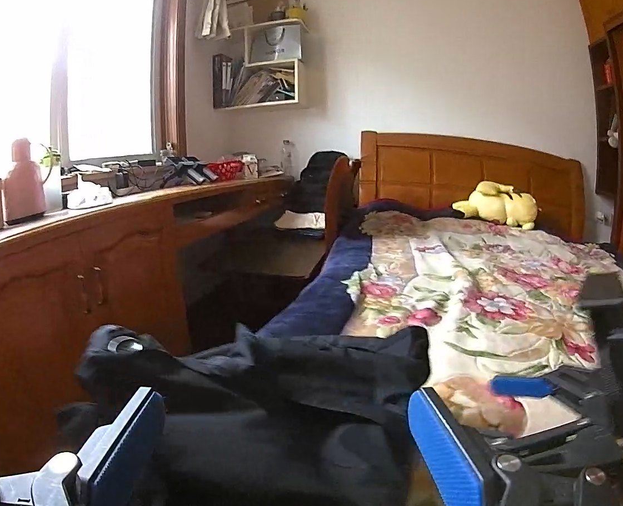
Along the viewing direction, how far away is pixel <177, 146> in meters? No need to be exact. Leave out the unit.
1.6

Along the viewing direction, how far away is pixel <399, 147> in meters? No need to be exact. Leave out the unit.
1.8

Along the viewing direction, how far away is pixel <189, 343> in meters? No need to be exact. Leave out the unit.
1.1

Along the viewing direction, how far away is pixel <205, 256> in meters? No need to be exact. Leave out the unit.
1.4

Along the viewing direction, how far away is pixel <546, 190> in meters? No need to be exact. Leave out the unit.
1.6

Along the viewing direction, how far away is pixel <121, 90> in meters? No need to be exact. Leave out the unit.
1.3

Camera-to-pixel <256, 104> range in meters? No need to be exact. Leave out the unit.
1.9

